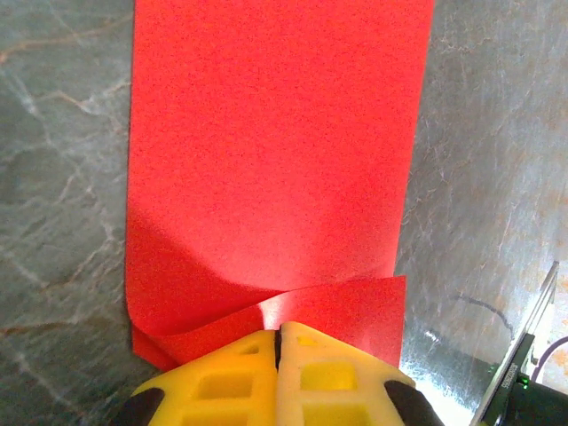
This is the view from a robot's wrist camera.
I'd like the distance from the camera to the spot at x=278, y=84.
The camera is 0.083 m from the spot at x=278, y=84.
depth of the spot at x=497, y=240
I'd say 0.258 m.
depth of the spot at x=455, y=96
About 0.160 m.
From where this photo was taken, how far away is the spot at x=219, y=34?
Looks like 0.070 m.
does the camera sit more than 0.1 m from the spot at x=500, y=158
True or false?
True
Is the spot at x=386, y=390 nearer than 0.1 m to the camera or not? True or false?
True
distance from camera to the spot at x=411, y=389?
Roughly 0.060 m from the viewpoint.
